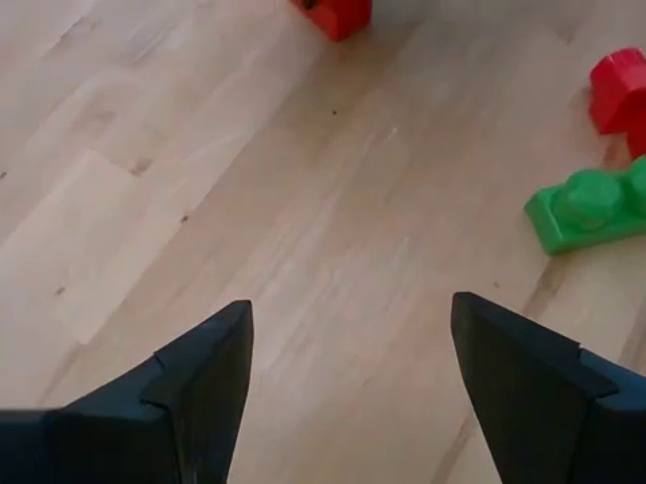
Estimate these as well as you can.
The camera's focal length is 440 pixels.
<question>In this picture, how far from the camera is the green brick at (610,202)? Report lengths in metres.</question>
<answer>About 0.212 metres.</answer>
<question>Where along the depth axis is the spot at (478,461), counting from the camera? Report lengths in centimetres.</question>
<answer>About 20.8 centimetres from the camera.</answer>
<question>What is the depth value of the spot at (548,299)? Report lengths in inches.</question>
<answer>About 9.2 inches.</answer>
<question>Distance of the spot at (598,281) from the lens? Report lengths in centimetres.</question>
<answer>It's 23.7 centimetres away.</answer>
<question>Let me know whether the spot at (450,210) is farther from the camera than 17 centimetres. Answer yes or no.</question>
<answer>yes</answer>
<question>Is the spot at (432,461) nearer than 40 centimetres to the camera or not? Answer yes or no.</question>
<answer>yes</answer>
